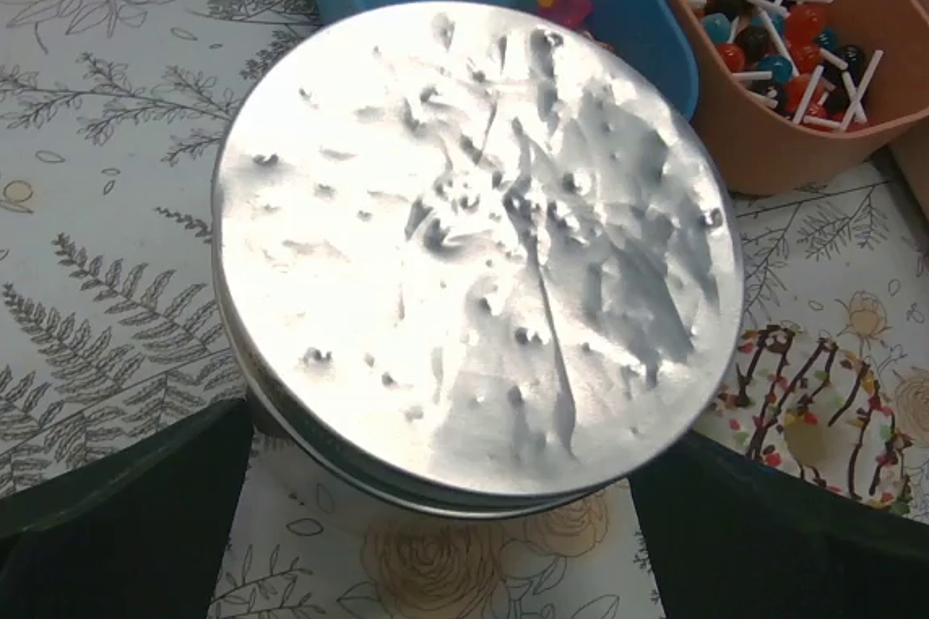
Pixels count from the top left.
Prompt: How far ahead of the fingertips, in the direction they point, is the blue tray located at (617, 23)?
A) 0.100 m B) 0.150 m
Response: B

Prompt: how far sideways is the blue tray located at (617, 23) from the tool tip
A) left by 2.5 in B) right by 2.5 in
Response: B

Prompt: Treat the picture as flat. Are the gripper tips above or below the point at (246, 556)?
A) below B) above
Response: B

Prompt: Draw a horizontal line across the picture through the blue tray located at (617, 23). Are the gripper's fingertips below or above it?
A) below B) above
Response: A

